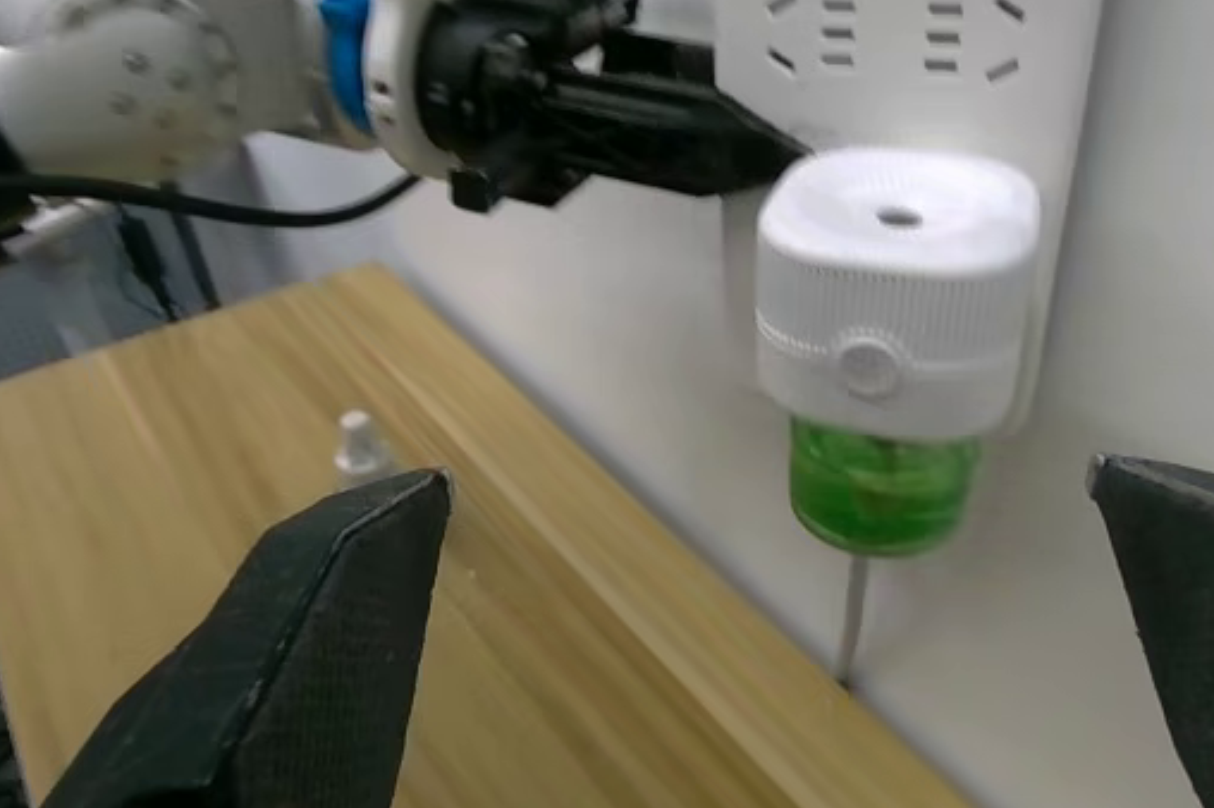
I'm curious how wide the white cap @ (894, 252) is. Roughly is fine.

53mm

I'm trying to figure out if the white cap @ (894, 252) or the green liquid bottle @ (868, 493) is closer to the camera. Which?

the white cap

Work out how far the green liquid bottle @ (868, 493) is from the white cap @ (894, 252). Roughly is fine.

61mm

